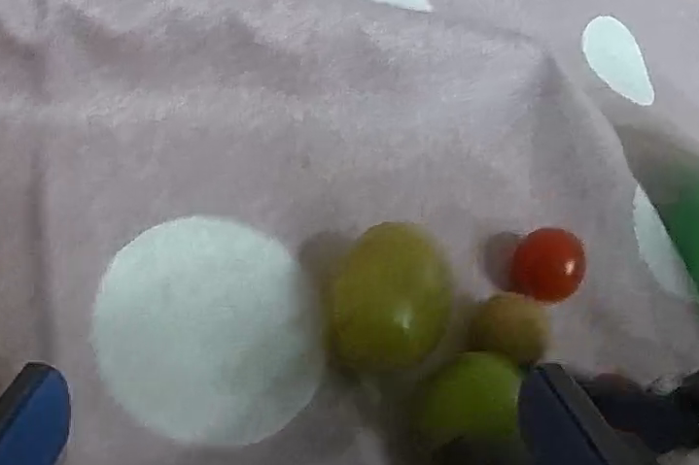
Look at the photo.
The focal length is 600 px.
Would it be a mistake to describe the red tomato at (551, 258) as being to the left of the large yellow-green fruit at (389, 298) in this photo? yes
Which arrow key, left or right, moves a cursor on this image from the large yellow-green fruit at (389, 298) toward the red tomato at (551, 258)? right
